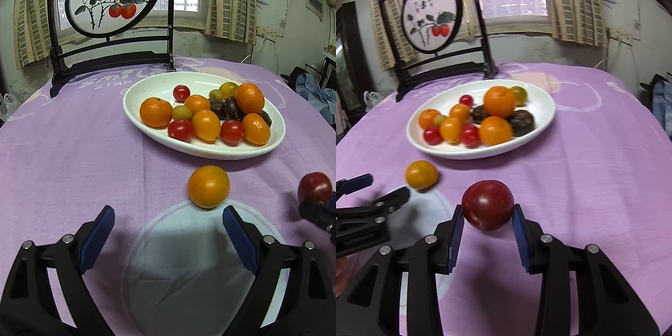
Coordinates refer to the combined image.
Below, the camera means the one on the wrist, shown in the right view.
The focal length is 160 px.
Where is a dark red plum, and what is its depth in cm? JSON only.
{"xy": [488, 204], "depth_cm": 10.0}
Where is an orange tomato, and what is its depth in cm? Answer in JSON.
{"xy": [421, 174], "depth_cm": 17.4}
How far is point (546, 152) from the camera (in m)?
0.200
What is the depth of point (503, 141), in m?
0.190
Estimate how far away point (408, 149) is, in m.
0.252
